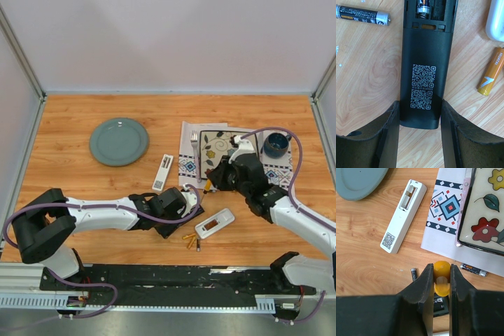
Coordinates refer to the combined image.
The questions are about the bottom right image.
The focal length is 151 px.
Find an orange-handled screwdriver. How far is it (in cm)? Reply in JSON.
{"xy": [441, 267], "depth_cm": 12.8}
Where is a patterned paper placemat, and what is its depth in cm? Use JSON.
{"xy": [445, 207], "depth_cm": 26.8}
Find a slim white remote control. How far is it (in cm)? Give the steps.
Location: (403, 217)
Edges: (387, 251), (419, 182)
Span in the image = sqrt((419 - 387)^2 + (251 - 182)^2) = 76 px
Actual span: about 14.8 cm
Depth = focal length * actual span / span in the image = 151 * 14.8 / 76 = 29.4 cm
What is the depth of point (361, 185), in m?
0.371
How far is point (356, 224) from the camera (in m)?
0.381
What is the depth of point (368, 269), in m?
0.346
